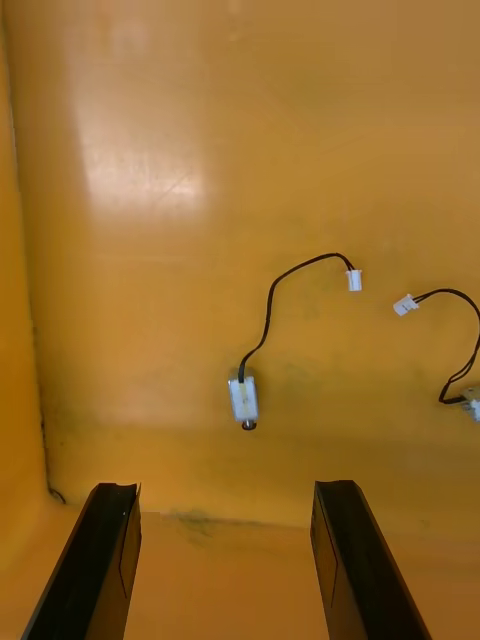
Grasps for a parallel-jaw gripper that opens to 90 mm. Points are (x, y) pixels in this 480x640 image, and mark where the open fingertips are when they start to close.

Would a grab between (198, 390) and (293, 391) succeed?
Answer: Yes

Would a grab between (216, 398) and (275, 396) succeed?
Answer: Yes

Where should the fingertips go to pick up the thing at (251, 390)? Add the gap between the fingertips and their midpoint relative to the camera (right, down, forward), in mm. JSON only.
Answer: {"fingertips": [[209, 392], [281, 389]], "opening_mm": 33, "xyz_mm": [7, 36, 177]}

